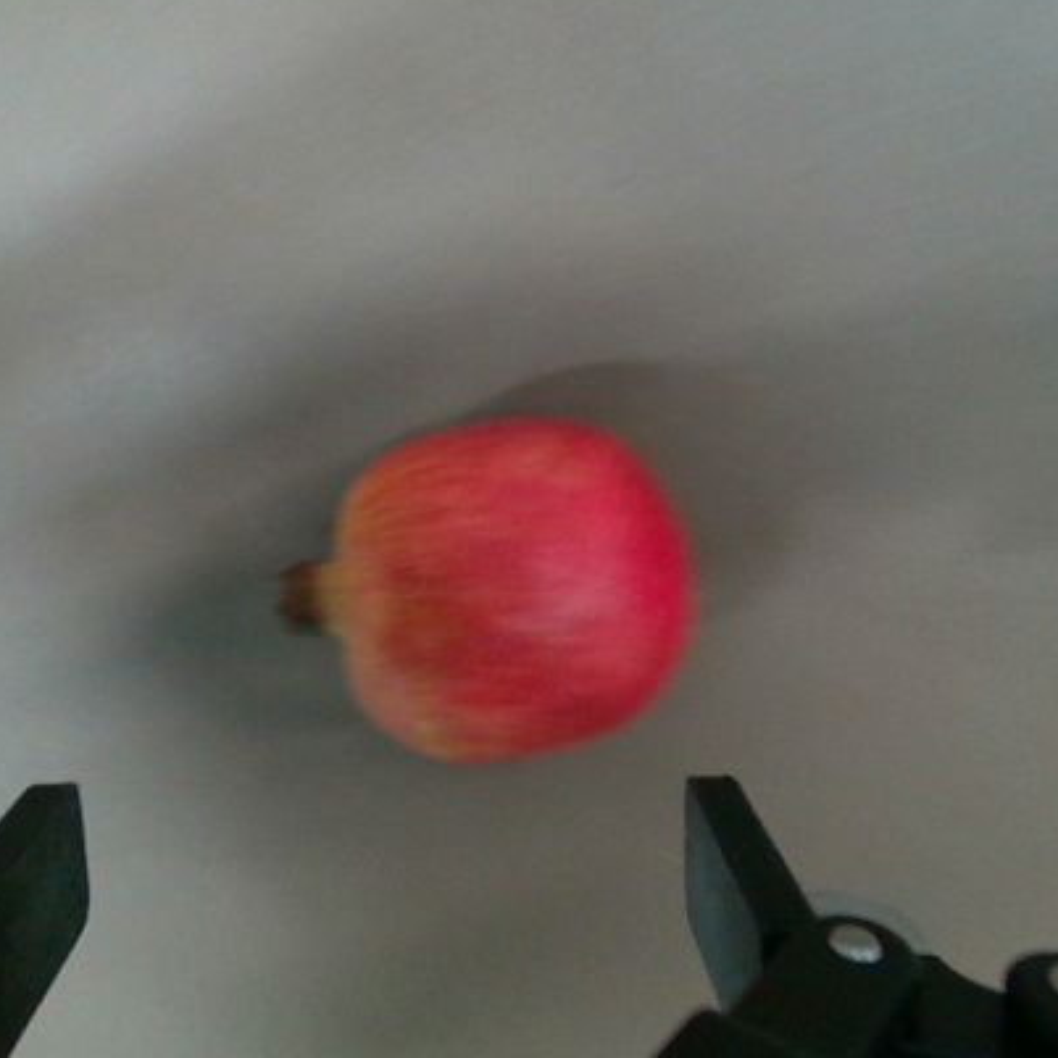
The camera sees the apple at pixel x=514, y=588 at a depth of 7.6 inches.
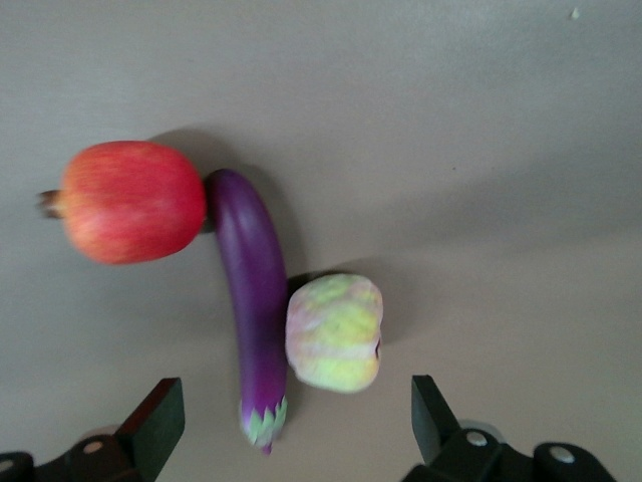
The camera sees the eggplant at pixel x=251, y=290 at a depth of 10.1 inches.
